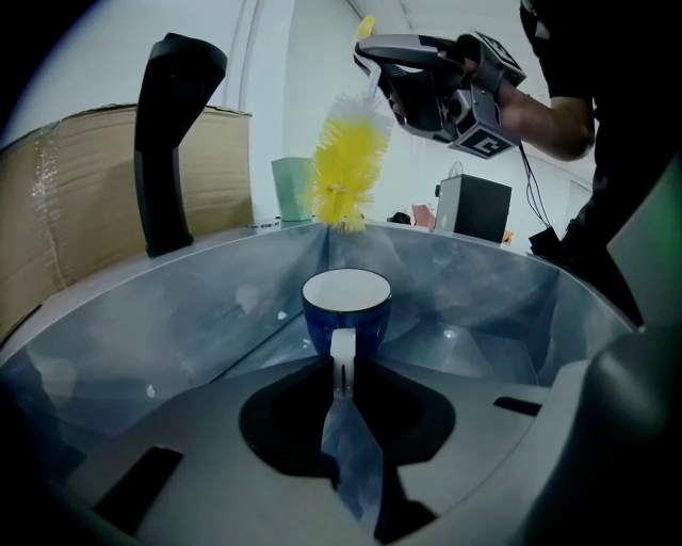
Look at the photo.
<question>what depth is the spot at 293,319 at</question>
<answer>9.1 in</answer>
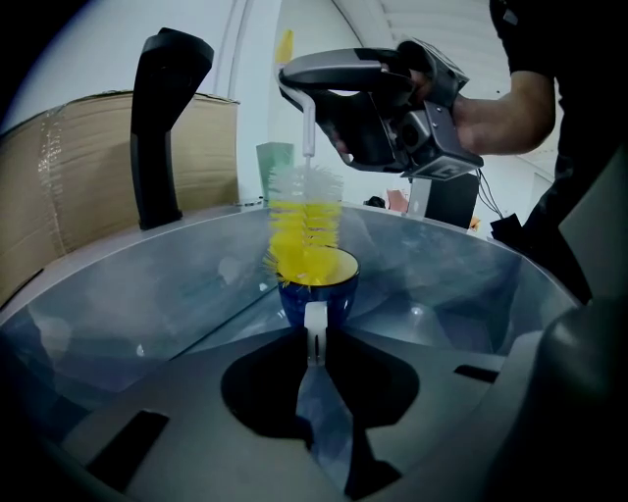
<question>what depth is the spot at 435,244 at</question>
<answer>6.8 in</answer>
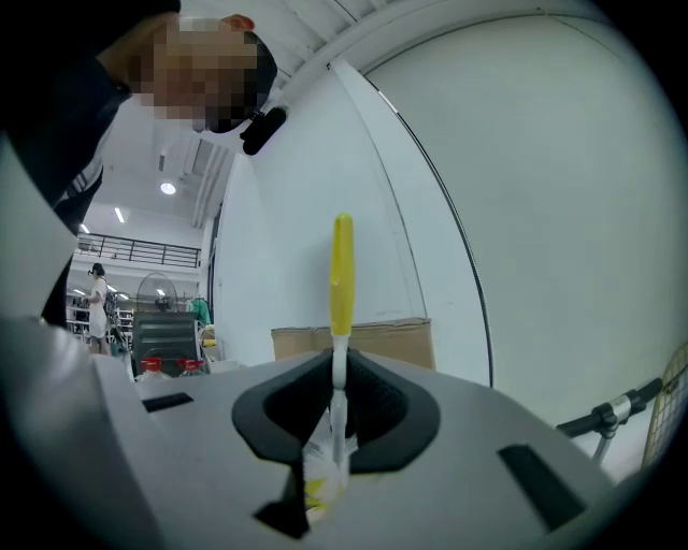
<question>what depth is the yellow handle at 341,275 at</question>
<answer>4.5 in</answer>
